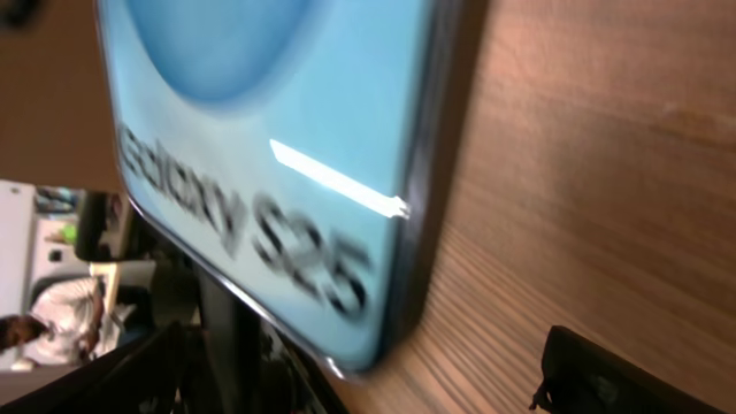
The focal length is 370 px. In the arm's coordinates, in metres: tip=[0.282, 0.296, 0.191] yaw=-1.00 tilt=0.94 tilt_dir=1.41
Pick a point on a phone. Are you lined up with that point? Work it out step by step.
Phone: at (290, 101)
Where the gripper would land, going straight down: (592, 294)
Gap right in the image: about 0.039 m, after correcting for the viewing angle (in raw pixels, the point is left of the landing spot)
Gap up in the image: about 0.037 m
Image right, in the arm's axes = (cos(yaw), sin(yaw)) = (cos(-1.00), sin(-1.00)) = (0.540, -0.841)
Image up, in the arm's axes = (-sin(yaw), cos(yaw)) = (0.841, 0.540)
Move = gap right * image right + gap up * image up = 0.039 * (0.540, -0.841) + 0.037 * (0.841, 0.540) = (0.052, -0.013) m
Target = tip + move = (0.282, 0.296) + (0.052, -0.013) = (0.334, 0.283) m
Distance to move = sqrt(0.052^2 + (-0.013)^2) = 0.054 m
Lined up (within 0.02 m)? 0.054 >= 0.02, so no
